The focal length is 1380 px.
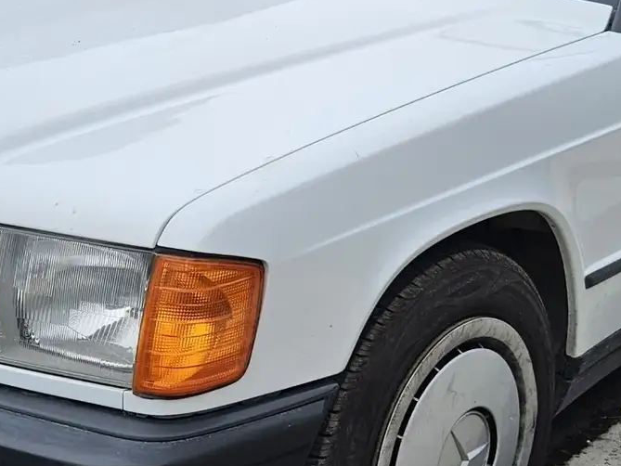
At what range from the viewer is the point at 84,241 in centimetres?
206

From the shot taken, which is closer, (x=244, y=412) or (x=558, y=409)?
(x=244, y=412)

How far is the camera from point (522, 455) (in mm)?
2748

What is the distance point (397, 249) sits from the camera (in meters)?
2.29

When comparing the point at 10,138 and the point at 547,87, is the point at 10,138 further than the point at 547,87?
No

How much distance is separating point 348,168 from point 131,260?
390 millimetres

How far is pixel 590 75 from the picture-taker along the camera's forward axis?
2.76 m

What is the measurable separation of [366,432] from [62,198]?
636mm

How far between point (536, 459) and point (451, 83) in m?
0.79

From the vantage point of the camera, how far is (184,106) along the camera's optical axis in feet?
7.75

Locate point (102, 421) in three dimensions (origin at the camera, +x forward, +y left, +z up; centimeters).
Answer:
(205, 31, -28)

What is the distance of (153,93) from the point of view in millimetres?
2413

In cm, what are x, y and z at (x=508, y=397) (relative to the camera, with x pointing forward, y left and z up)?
(264, -37, -31)

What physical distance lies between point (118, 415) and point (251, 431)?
20 cm

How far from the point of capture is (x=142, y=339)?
206 centimetres

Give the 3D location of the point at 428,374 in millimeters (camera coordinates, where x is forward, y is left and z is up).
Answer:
(2420, -200, -243)

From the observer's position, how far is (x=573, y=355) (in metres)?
2.93

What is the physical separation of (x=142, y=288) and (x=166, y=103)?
441 mm

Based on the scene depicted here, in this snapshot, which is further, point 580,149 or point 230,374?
point 580,149

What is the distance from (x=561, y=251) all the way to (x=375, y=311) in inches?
23.4

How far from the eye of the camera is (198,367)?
2.08m
